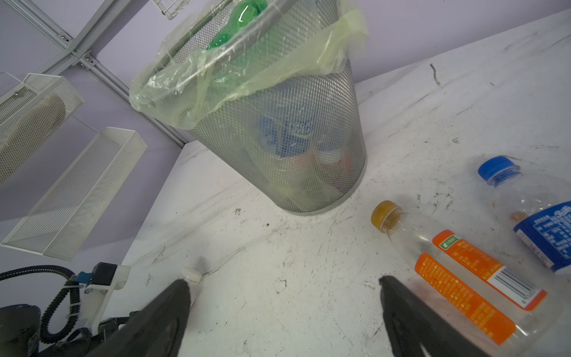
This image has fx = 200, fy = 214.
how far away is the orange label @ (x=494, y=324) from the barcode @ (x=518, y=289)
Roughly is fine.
Roughly 3 cm
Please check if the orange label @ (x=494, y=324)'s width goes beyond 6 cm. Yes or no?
No
